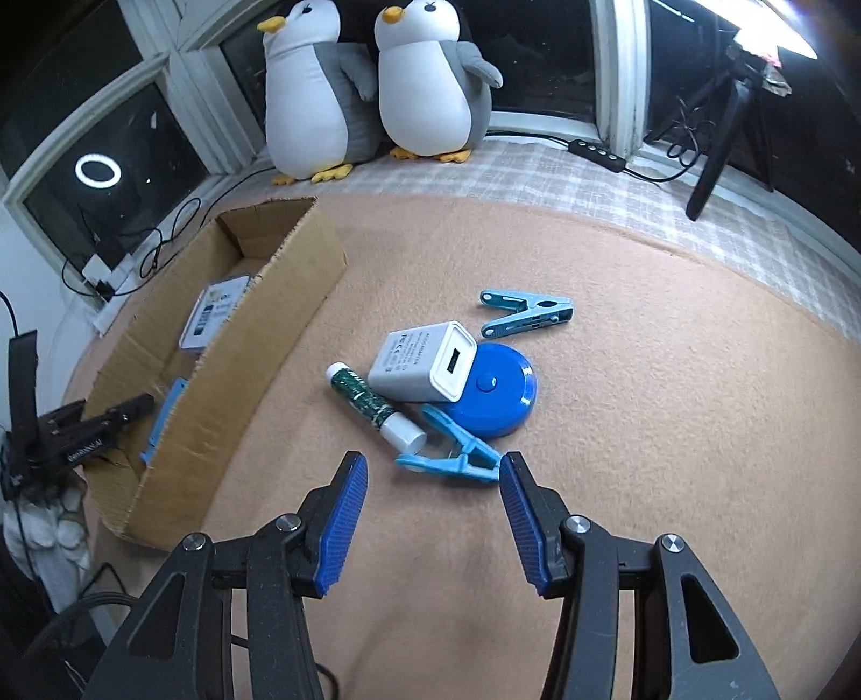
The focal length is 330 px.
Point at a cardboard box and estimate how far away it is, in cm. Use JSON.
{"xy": [285, 244], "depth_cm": 17.9}
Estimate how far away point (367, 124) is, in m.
0.324
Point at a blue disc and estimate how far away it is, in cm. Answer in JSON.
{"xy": [500, 390], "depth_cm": 16.0}
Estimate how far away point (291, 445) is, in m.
0.186
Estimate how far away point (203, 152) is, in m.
0.473
